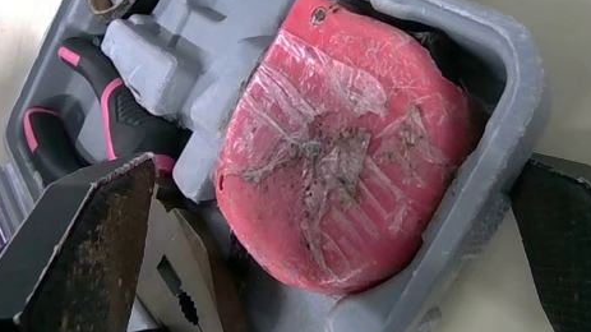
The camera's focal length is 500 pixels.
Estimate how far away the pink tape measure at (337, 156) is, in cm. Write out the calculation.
Real size: about 5.6 cm
Endpoints: (273, 275), (405, 32)
Apparent size = sqrt((405 - 273)^2 + (275 - 32)^2) = 277 px
Distance from the camera = focal length * real size / apparent size = 500 * 5.6 / 277 = 10.1 cm
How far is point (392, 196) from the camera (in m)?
0.09
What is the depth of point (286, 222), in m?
0.10
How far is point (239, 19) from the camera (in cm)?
14.6
